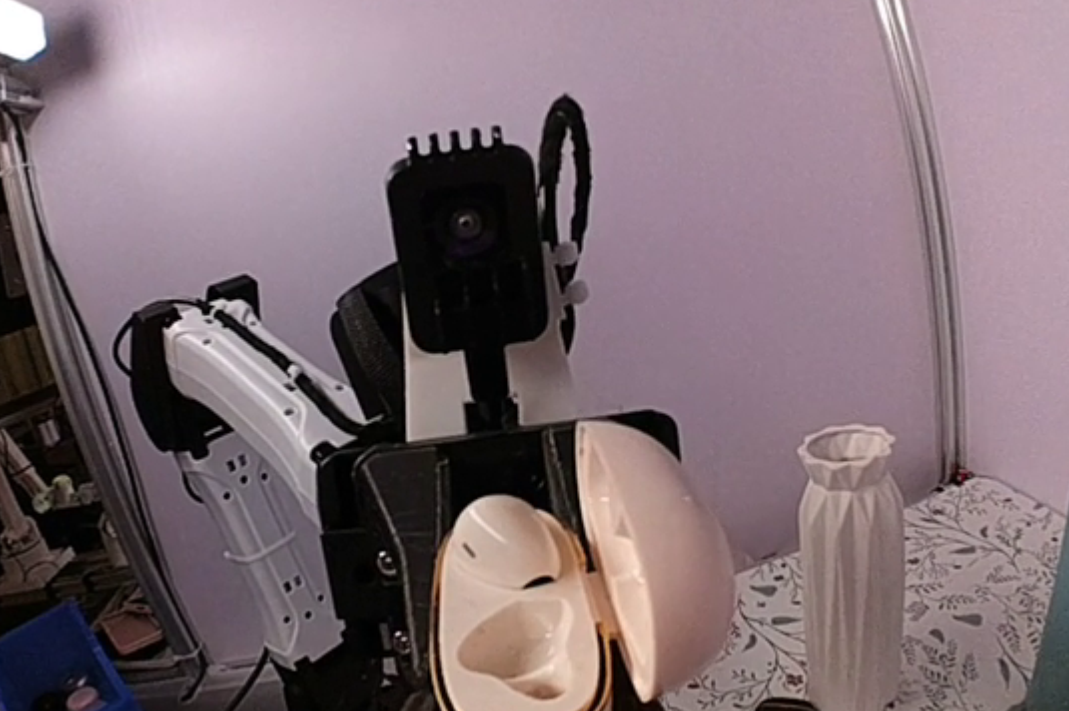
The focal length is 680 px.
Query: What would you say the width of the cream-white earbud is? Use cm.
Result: Approx. 1.6 cm
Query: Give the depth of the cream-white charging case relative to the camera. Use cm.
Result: Approx. 8.9 cm
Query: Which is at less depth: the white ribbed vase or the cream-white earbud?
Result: The cream-white earbud
